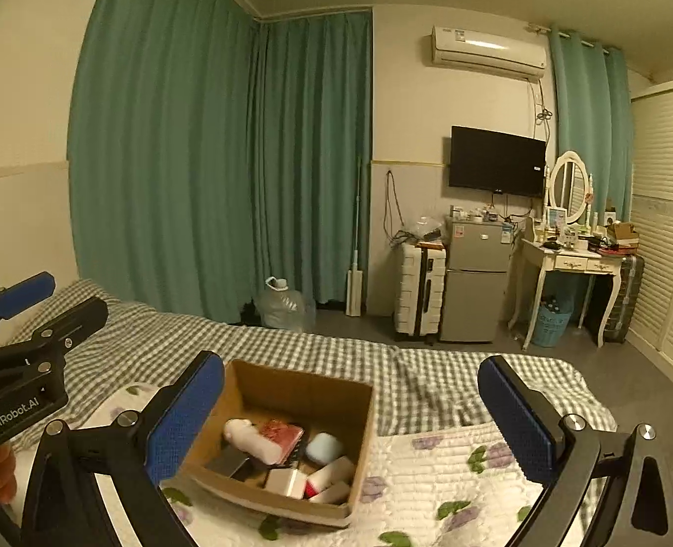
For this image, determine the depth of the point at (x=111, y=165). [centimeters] ~94.4 centimeters.
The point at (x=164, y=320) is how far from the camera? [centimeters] ~68.5 centimeters.
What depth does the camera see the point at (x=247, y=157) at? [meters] ~2.102 meters.
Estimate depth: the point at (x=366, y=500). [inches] ~12.4 inches.
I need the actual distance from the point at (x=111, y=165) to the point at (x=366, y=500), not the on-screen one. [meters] ~1.360 meters.
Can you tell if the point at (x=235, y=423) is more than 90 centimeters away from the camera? No.
